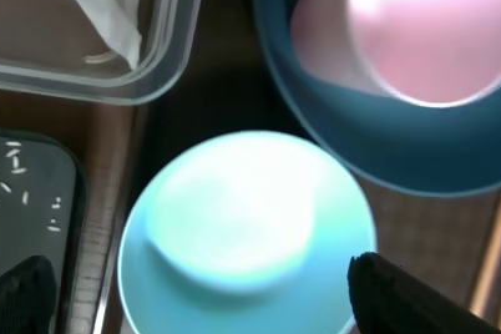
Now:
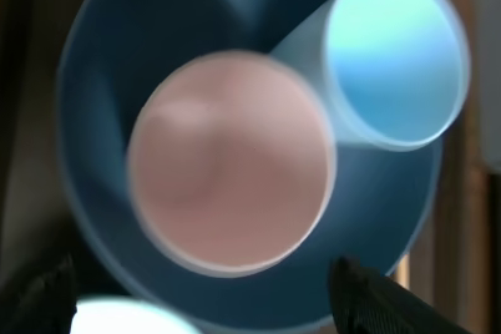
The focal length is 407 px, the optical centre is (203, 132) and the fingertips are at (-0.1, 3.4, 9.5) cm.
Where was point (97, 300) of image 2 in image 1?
[265, 134]
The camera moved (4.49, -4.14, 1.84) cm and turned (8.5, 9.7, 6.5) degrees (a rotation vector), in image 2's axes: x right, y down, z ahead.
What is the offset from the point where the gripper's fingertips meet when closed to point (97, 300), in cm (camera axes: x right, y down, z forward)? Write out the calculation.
In image 1: (265, 134)
Lens distortion: small
Corrected for the turn = (265, 134) rotated by (-8.5, -9.7, -6.5) degrees = (199, 191)
Disparity in y = 191 - 300 = -109 px
Pixels from centre = 191 - 132 = 59 px
Depth = (focal length * move down - pixels from centre * move ahead) / disparity = (407 * (-4.14) - 59 * 1.84) / (-109) = (-1684.98 - 108.56) / (-109) = -1793.54 / (-109) = 16.5 cm
Right of the camera = (x - centre x) * depth / focal length = (97 - 203) * 16.5 / 407 = -4.3 cm
Down from the camera = (y - centre y) * depth / focal length = (300 - 132) * 16.5 / 407 = 6.8 cm
From the fingertips = (right, down, depth) - fingertips = (-4.3, 6.8, 16.5) - (-0.1, 3.4, 9.5) = (-4.2, 3.4, 7.0) cm
Would the fingertips close on that exact spot? no
